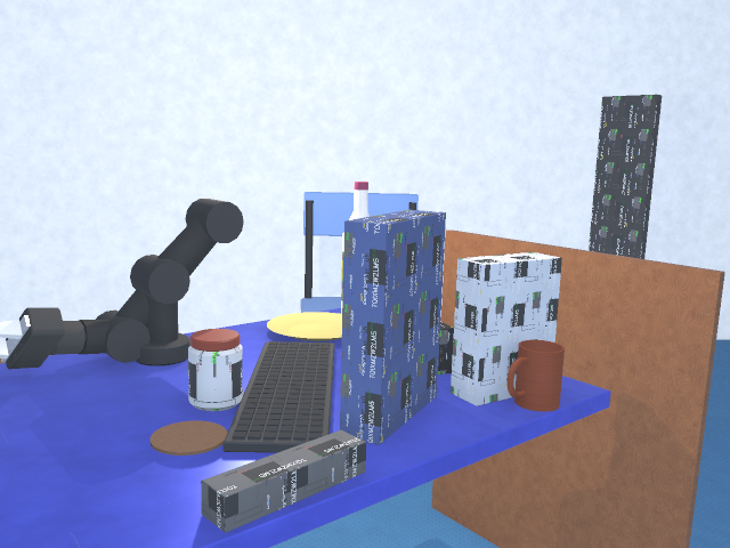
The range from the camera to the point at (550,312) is 41.7 in.
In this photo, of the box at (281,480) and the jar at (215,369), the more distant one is the jar.
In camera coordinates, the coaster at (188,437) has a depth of 34.0 in.
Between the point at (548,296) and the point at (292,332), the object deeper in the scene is the point at (292,332).
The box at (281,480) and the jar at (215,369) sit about 11.1 in from each other.
